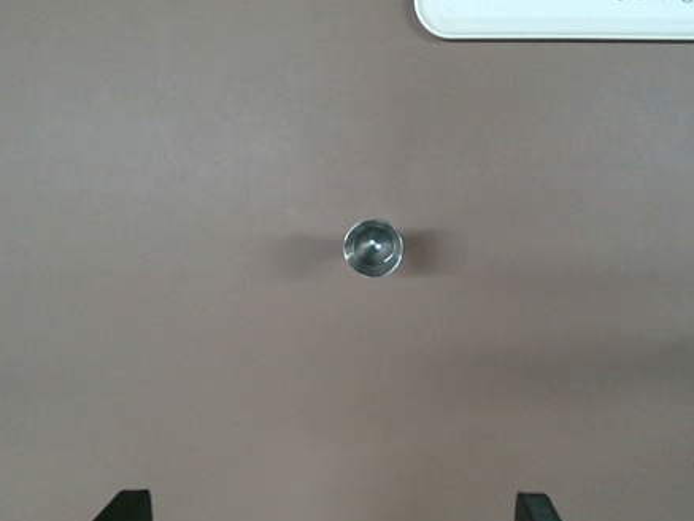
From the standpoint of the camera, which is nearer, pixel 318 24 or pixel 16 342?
pixel 318 24

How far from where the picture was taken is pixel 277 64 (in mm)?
602

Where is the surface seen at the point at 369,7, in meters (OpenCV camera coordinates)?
(0.021, -0.238, 0.592)

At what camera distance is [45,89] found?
0.617 meters

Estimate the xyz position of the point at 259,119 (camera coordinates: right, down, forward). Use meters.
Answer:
(-0.084, -0.135, 0.608)

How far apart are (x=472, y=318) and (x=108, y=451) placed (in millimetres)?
410

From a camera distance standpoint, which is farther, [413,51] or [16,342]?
[16,342]

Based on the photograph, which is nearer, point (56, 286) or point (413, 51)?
point (413, 51)

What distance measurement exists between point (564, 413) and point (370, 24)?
0.433 meters

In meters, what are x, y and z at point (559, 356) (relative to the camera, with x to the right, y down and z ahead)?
(0.217, 0.098, 0.615)

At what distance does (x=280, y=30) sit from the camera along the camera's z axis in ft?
1.964

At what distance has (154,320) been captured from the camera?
2.085ft

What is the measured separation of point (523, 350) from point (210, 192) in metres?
0.351

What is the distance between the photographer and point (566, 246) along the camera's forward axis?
604 millimetres

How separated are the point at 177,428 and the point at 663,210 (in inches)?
21.34

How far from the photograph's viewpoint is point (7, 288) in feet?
2.101

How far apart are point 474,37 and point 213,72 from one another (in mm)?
249

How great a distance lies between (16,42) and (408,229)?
41.9 centimetres

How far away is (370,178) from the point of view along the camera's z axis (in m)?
0.608

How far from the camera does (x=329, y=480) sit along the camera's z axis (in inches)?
25.33

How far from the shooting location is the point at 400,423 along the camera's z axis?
632mm
